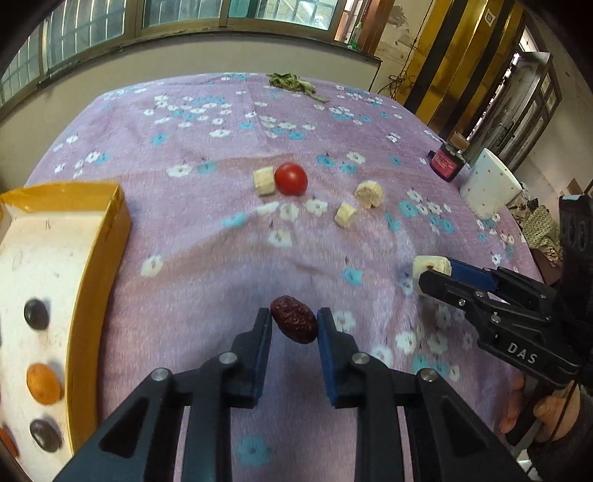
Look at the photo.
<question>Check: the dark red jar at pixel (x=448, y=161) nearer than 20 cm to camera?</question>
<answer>No</answer>
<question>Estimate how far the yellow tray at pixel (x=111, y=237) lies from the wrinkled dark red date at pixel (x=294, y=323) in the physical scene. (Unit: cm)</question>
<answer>About 14.0 cm apart.</answer>
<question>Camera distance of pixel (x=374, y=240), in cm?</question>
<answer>The depth is 20.3 cm.</answer>
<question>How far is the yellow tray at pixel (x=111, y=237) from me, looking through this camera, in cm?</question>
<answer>Maybe 12.6 cm.</answer>
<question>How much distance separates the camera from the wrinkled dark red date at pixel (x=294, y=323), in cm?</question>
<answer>The camera is 11.0 cm from the wrinkled dark red date at pixel (x=294, y=323).</answer>
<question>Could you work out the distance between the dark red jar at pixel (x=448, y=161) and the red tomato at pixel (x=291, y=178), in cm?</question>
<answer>30.9 cm</answer>
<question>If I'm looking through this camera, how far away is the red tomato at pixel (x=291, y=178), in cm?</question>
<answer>Somewhere near 19.4 cm.</answer>
